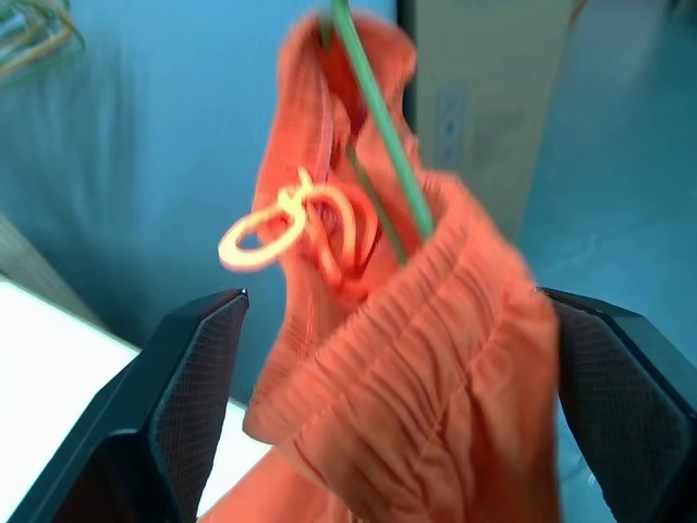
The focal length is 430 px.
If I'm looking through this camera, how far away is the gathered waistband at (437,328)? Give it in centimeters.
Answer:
7.8 cm
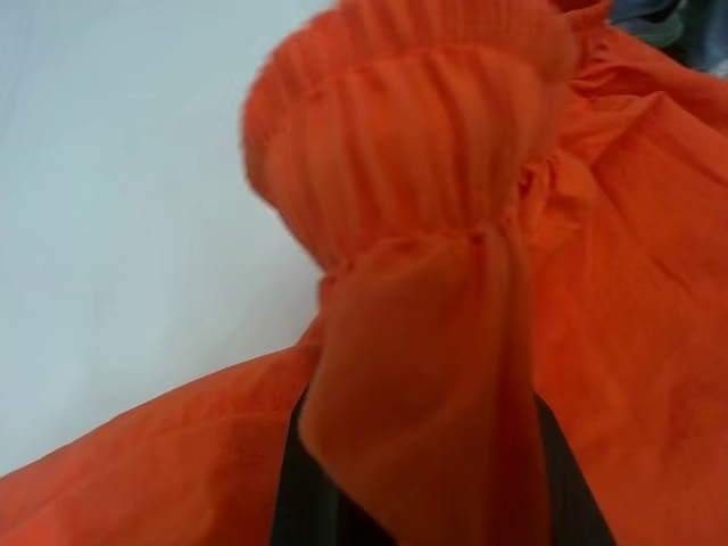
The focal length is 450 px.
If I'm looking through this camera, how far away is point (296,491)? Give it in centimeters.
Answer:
6.1 cm
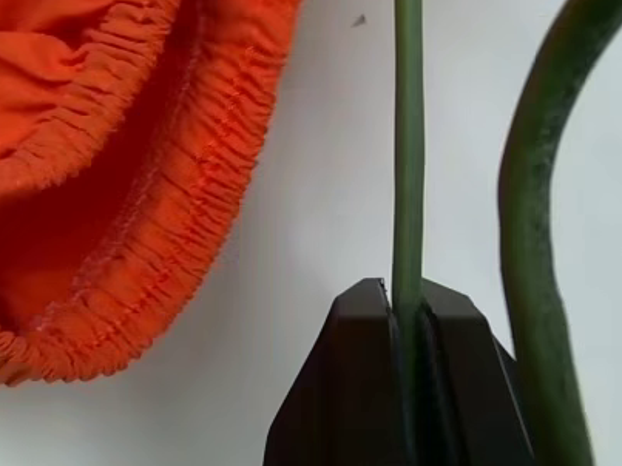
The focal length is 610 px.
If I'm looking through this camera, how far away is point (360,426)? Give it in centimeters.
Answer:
6.1 cm
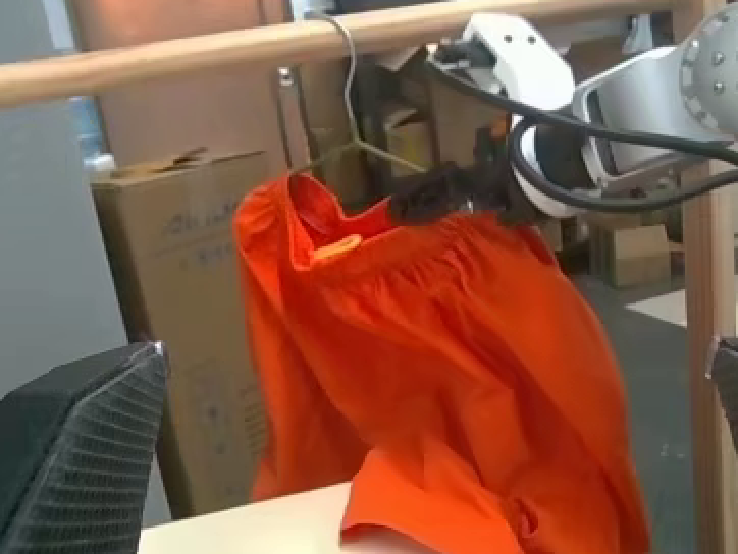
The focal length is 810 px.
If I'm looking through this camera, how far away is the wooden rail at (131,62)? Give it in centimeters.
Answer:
48.3 cm
